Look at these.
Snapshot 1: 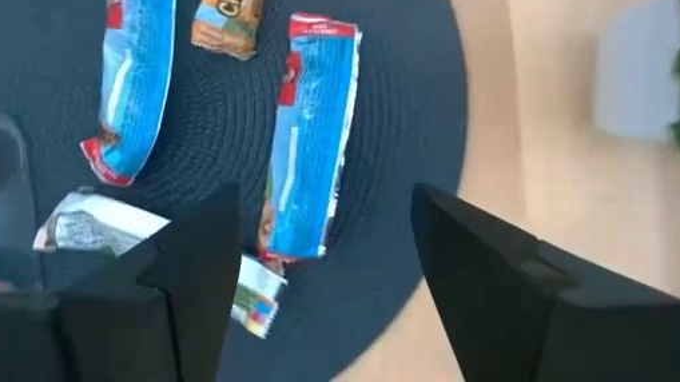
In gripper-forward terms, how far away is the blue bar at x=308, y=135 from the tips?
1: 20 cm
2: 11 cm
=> 2
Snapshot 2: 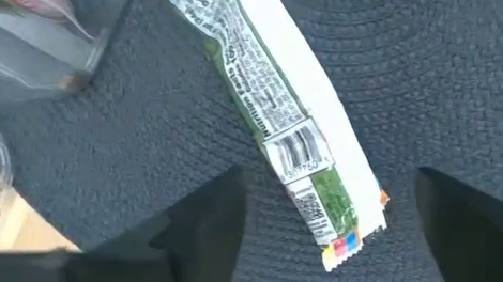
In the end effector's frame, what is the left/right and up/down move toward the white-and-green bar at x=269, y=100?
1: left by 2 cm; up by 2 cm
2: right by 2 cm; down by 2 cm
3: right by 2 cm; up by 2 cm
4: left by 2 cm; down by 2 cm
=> 1
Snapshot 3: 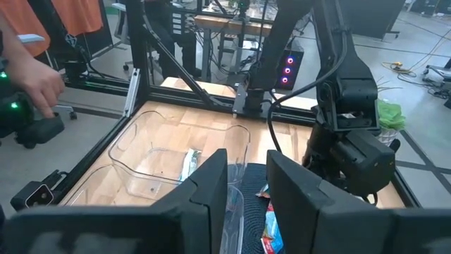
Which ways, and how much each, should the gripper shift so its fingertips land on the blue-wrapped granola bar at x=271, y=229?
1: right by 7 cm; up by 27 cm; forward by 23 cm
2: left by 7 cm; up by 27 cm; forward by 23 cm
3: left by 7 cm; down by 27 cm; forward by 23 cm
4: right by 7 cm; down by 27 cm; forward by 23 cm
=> 4
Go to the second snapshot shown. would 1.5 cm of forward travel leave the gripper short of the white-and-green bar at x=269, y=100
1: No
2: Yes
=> 2
